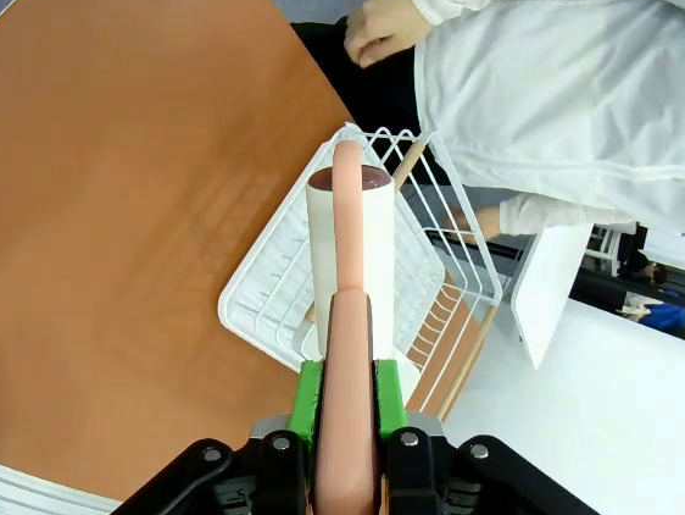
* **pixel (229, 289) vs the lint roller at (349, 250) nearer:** the lint roller at (349, 250)
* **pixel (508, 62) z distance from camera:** 55.4 centimetres
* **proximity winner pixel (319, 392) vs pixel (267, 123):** pixel (319, 392)
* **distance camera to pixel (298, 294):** 58.9 centimetres
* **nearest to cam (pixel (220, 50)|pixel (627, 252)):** pixel (220, 50)
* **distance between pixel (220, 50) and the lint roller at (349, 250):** 36.1 centimetres
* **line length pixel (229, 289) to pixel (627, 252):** 435.7 centimetres
